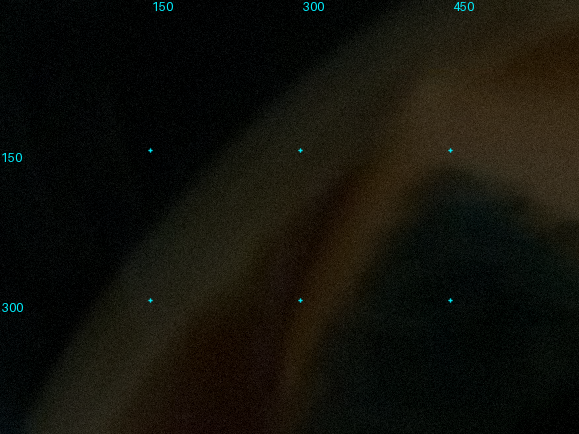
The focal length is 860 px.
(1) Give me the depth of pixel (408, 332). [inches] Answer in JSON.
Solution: {"value_in": 3.1}
